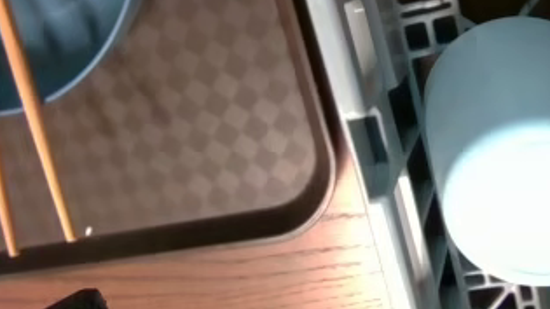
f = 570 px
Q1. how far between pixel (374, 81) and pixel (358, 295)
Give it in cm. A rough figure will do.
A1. roughly 16 cm

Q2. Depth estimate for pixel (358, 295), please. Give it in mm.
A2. roughly 331 mm

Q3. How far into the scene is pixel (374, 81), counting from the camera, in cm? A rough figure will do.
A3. roughly 22 cm

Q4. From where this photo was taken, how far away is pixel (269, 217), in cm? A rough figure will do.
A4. roughly 33 cm

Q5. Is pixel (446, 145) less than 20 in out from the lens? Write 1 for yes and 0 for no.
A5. 1

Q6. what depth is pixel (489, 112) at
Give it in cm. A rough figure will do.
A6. roughly 17 cm

